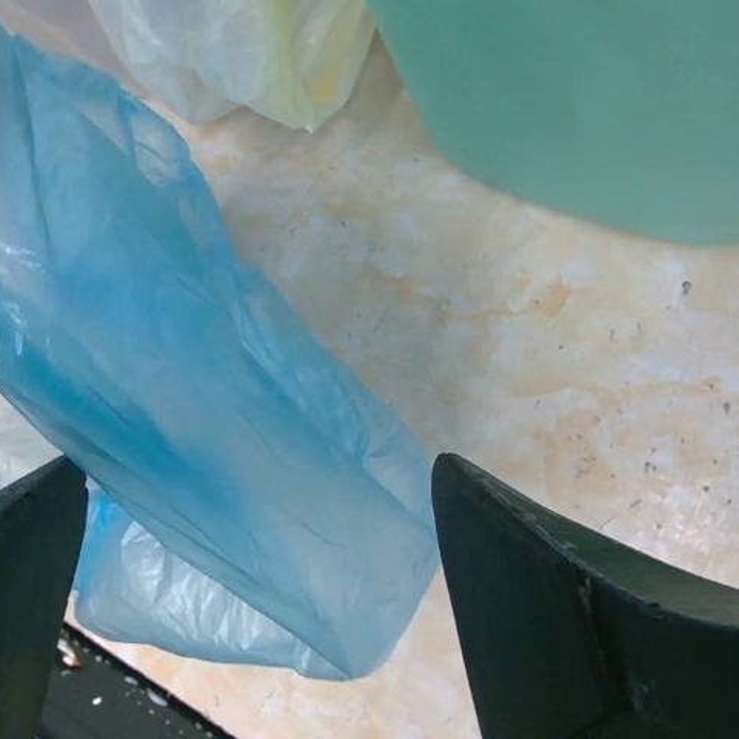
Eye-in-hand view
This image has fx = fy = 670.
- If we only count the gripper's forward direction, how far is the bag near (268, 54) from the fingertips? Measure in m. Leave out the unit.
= 0.19
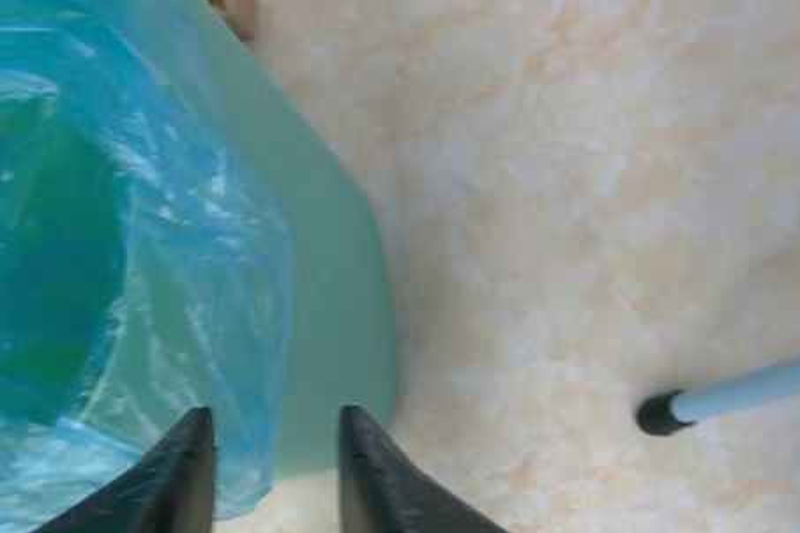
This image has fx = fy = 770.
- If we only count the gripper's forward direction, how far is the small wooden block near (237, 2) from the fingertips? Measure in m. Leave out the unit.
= 0.40
